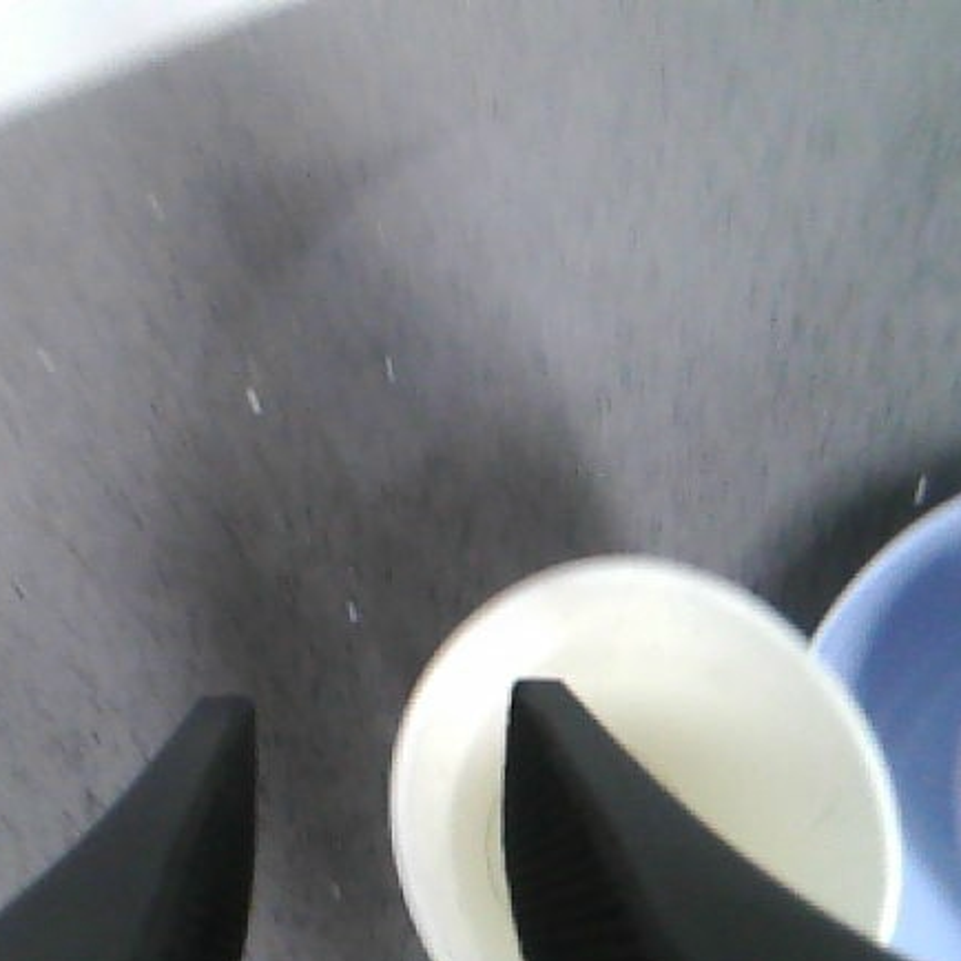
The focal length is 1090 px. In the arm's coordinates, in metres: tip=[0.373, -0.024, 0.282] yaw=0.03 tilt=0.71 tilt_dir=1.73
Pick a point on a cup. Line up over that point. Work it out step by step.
Cup: at (700, 680)
Going straight down, the gripper lands at: (424, 799)
Error right in the picture ≈ 0.055 m
Error up in the picture ≈ 0.023 m
Picture right, in the arm's axes = (cos(yaw), sin(yaw)) = (cos(0.03), sin(0.03)) = (1.000, 0.030)
Picture up, in the arm's axes = (-sin(yaw), cos(yaw)) = (-0.030, 1.000)
Move = error right * picture right + error up * picture up = 0.055 * (1.000, 0.030) + 0.023 * (-0.030, 1.000) = (0.054, 0.025) m
New position = tip + move = (0.373, -0.024) + (0.054, 0.025) = (0.427, 0.001) m
Distance to move = sqrt(0.054^2 + 0.025^2) = 0.060 m
Lined up to begin with (within 0.02 m)? 0.060 >= 0.02, so no
